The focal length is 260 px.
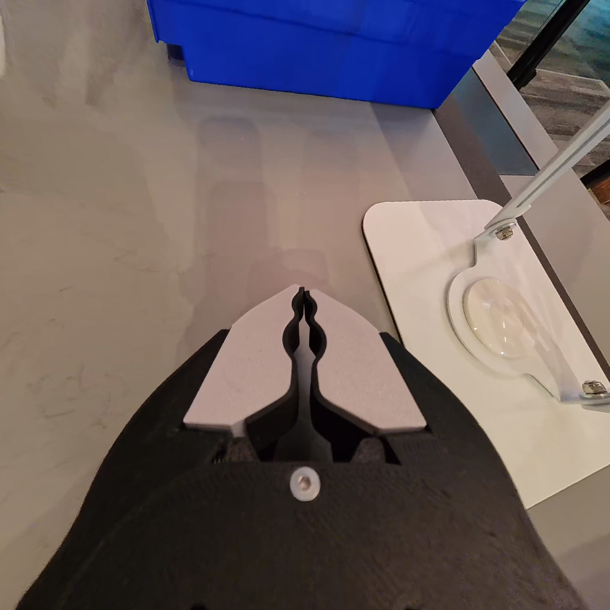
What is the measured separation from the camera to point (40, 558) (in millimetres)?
103

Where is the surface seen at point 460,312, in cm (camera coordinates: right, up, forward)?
(11.5, -0.6, 18.9)

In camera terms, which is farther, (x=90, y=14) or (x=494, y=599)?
(x=90, y=14)

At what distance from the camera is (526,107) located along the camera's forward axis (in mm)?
353

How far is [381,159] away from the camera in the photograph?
0.794 ft

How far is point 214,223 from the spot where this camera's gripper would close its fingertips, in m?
0.085

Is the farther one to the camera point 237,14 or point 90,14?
point 90,14

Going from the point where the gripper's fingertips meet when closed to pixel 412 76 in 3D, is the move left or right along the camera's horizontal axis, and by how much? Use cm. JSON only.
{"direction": "right", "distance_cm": 10.4}

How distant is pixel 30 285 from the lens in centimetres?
13.7

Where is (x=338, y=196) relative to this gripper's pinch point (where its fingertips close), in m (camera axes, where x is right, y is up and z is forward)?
(0.027, 0.082, 0.067)

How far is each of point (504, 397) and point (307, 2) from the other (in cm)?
31.1

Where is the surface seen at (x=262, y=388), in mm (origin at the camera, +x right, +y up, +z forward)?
(-12, -24, 74)

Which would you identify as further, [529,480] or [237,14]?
[237,14]

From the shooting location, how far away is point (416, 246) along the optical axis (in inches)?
8.20

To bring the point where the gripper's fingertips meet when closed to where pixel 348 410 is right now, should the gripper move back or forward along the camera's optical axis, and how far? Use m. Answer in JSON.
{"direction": "back", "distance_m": 0.077}

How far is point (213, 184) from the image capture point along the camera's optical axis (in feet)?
0.615

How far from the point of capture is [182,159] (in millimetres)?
189

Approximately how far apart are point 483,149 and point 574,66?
13.752ft

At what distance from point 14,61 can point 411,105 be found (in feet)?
1.124

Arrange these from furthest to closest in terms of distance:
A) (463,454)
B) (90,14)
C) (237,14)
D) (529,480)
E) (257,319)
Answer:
(90,14) > (237,14) > (529,480) > (257,319) > (463,454)

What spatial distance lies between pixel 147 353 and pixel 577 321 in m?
0.338

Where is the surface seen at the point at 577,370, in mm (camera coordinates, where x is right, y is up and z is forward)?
(213, -51, 200)

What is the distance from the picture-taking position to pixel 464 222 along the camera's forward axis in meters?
0.232

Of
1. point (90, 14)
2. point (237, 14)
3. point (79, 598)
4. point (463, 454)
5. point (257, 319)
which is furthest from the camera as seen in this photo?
point (90, 14)

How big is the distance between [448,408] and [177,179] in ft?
0.682

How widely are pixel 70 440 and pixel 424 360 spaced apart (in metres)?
0.199

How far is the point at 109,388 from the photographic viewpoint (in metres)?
0.129
